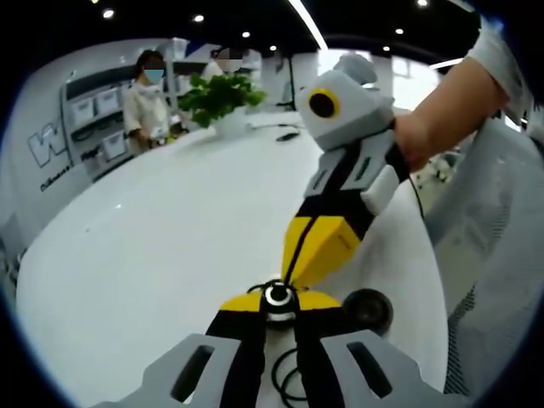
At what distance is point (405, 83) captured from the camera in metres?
2.652

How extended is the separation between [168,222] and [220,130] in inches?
22.92

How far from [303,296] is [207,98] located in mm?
735

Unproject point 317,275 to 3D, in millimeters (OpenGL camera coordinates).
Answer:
(25, -40, -101)

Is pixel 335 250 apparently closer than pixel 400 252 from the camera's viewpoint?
Yes

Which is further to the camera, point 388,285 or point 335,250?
point 388,285

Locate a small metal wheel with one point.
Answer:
[276,296]

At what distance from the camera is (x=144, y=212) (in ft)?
0.895

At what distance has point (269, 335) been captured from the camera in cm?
11.1

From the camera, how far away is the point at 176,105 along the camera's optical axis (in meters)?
1.813

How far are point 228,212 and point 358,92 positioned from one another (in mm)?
215

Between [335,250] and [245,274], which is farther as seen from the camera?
[245,274]

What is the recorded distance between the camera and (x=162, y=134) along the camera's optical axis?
919 millimetres

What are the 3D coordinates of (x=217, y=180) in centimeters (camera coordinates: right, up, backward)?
(-11.7, 5.7, -34.5)

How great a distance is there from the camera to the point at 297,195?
0.273m

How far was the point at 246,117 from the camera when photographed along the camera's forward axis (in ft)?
2.367

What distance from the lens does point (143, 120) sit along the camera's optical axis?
0.844m

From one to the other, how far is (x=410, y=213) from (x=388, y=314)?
179 mm
